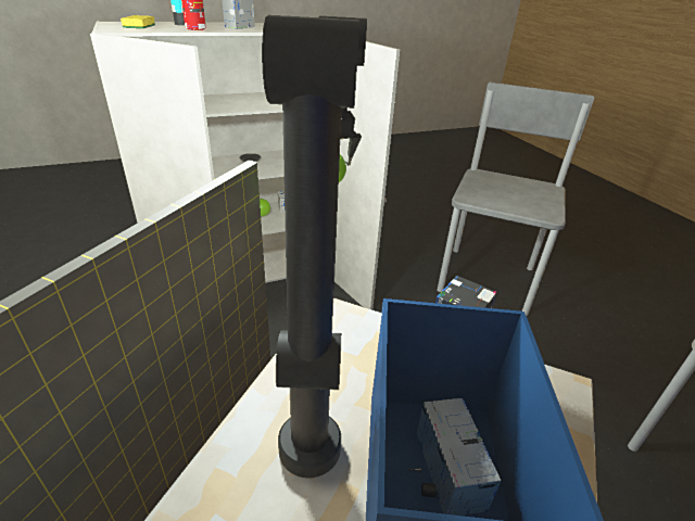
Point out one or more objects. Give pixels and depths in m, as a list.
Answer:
- box (456, 458): 0.583 m

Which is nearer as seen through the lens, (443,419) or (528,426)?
(528,426)

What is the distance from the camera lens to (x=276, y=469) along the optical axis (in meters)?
0.642

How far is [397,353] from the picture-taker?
2.241 feet

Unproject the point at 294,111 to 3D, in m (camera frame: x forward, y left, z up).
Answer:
(0.389, 0.047, 0.132)

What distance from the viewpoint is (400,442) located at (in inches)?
26.99

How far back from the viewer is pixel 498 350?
0.661 m

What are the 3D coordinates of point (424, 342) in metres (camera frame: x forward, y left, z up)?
(0.666, -0.116, -0.124)

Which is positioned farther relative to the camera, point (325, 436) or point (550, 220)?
point (550, 220)

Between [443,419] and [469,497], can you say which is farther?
[443,419]

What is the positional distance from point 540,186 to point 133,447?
72.61 inches

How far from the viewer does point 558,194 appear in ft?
6.229

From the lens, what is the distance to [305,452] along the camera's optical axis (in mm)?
629

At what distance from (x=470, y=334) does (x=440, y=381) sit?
0.110m

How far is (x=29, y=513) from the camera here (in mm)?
598

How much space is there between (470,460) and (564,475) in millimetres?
146

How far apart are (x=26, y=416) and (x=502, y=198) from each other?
172.6 cm

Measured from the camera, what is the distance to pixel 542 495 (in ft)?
1.645
